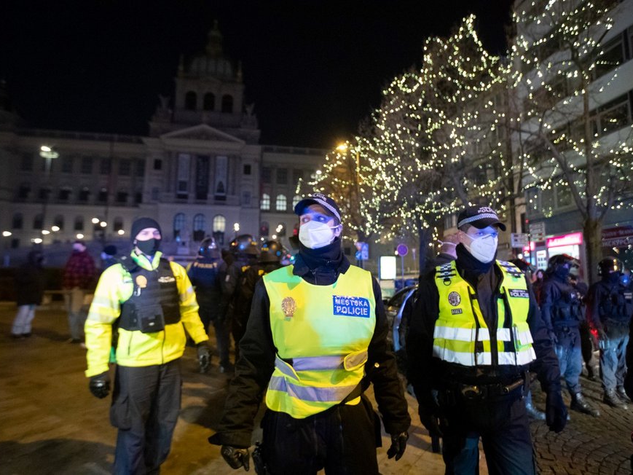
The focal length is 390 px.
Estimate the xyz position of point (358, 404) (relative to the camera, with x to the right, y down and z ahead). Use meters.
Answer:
(0.22, 0.88, 2.04)

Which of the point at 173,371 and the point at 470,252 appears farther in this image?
the point at 173,371

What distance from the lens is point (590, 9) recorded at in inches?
435

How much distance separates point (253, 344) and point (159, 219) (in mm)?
58887

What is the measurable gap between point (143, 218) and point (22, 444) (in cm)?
271

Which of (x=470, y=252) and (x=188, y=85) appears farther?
(x=188, y=85)

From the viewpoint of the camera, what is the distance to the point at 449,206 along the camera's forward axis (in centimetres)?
2009

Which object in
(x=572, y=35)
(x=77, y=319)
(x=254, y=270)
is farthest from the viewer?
(x=572, y=35)

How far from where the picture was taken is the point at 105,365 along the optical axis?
2933 mm

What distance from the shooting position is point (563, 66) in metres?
14.6

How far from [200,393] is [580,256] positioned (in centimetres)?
1791

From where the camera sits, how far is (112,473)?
9.99 feet

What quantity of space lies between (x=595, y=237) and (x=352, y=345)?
12008mm

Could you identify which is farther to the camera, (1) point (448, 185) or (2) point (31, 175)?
(2) point (31, 175)

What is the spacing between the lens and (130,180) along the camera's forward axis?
2404 inches

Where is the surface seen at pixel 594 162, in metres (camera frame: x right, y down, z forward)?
(9.44, -2.53, 12.93)

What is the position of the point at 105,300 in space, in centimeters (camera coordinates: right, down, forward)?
(-160, 48, 295)

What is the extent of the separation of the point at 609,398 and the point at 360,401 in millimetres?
5345

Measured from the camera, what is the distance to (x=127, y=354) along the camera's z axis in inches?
116

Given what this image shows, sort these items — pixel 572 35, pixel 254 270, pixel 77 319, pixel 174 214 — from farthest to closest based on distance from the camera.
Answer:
pixel 174 214 > pixel 572 35 > pixel 77 319 > pixel 254 270

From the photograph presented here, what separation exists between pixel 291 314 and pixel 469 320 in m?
1.17

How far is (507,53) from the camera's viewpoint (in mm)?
13307

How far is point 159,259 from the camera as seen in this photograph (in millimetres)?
3347
